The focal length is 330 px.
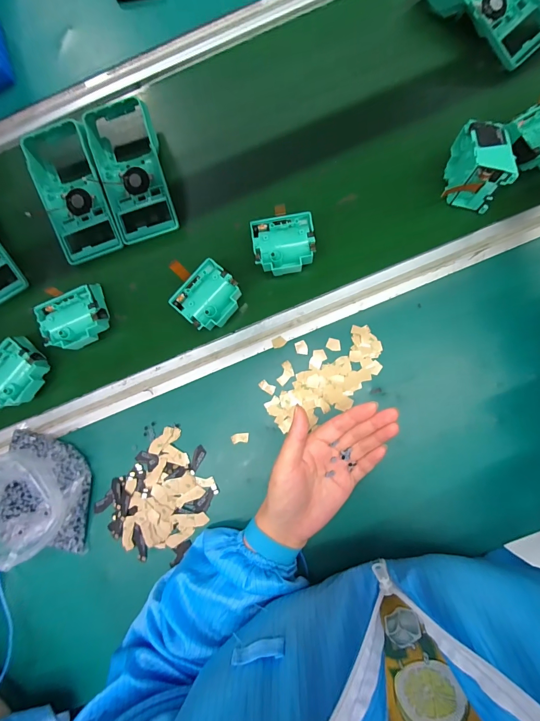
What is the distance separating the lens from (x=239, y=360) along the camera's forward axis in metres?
0.423

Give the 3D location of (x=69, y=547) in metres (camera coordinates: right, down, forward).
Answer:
(-0.238, 0.221, 0.397)

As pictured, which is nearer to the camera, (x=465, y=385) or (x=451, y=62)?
(x=465, y=385)

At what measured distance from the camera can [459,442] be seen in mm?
390

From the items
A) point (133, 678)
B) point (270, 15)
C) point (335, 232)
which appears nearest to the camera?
point (133, 678)

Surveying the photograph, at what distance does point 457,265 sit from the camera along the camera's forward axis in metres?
0.414

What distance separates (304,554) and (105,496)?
0.824 ft

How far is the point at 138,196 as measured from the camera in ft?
1.505

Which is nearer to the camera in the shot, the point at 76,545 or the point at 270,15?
the point at 76,545

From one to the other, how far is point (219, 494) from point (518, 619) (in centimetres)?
28.8

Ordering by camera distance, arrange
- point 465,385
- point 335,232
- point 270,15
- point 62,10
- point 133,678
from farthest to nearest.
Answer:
point 62,10 → point 270,15 → point 335,232 → point 465,385 → point 133,678

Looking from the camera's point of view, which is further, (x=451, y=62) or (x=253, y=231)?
(x=451, y=62)

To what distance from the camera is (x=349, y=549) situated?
38.6cm

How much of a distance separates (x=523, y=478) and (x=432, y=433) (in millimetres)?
110

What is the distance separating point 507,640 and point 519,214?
0.443 meters

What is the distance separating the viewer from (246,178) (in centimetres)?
47.9

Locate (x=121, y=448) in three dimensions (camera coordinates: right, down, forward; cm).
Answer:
(-18.7, 11.1, 42.1)

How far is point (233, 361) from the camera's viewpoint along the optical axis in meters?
0.422

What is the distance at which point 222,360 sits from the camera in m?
0.424

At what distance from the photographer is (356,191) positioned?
0.445 metres

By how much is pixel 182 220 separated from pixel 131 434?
0.969ft

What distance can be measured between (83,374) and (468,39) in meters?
0.707

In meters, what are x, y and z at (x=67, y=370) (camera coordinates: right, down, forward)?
(-0.279, 0.014, 0.461)
